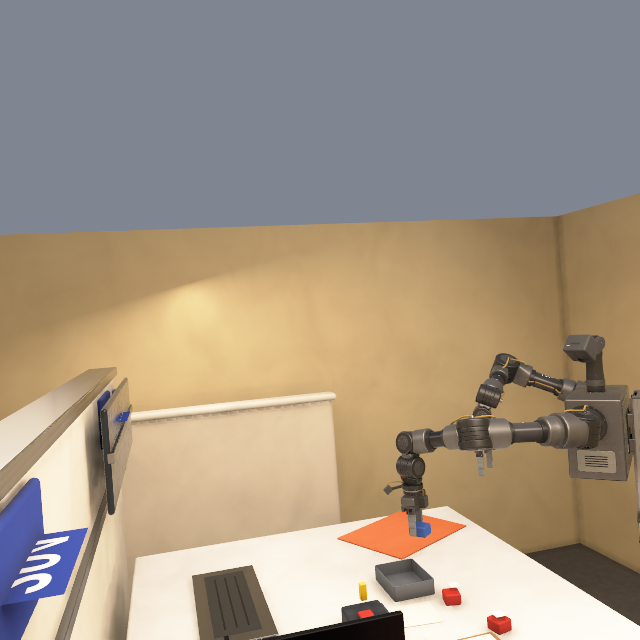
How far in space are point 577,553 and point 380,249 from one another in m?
2.337

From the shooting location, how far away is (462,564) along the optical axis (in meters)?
2.130

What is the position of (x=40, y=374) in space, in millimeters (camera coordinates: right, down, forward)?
(-1490, 291, 3217)

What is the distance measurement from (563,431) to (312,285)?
199.8cm

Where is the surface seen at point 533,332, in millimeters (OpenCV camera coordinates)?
(1410, 83, 3984)

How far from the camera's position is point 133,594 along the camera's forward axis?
2.083 m

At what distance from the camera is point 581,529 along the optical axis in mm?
4033

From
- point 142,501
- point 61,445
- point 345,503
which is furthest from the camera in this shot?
point 345,503

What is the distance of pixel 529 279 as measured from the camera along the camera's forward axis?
3.980m

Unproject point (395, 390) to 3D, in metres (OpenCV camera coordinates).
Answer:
(0.467, 0.436, 3.731)

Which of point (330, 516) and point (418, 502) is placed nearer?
point (418, 502)

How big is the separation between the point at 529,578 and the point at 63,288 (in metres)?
2.633

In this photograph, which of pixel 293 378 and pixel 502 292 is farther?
pixel 502 292

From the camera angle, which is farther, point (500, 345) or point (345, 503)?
point (500, 345)

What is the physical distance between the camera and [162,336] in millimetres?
3379

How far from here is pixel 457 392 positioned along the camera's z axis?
3.838 m

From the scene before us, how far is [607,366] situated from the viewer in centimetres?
368.5

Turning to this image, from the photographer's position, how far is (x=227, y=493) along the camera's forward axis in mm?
3263

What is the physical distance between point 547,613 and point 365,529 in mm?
901

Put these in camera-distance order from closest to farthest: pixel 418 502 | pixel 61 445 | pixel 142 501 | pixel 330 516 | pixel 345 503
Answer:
pixel 61 445 → pixel 418 502 → pixel 142 501 → pixel 330 516 → pixel 345 503

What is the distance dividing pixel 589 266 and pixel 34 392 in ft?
10.934

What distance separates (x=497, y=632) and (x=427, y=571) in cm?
45.0

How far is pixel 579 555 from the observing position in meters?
3.861
